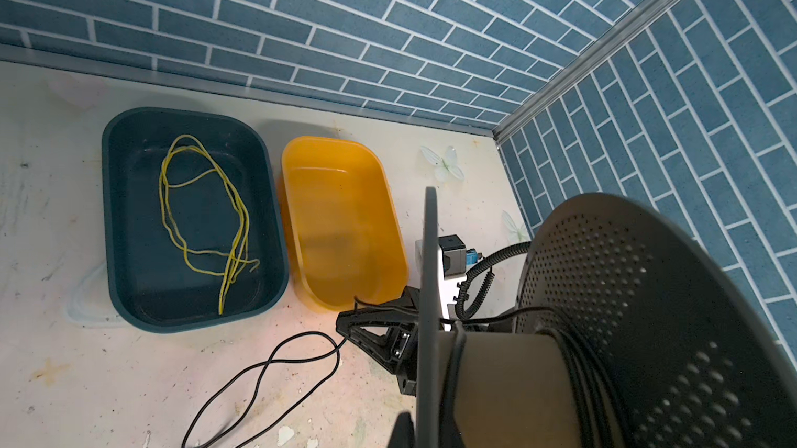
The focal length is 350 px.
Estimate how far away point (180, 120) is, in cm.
42.9
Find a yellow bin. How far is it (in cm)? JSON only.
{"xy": [340, 216], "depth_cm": 56.9}
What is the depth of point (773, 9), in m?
0.566
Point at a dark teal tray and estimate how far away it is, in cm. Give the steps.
Pixel: (133, 216)
Opposite edges: (180, 109), (204, 326)
Apparent size = sqrt((204 - 180)^2 + (326 - 109)^2) = 218 px
True size: about 24.4 cm
Distance from the camera = focal length * true size / apparent size = 350 * 24.4 / 218 = 39.2 cm
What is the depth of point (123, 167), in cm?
41.4
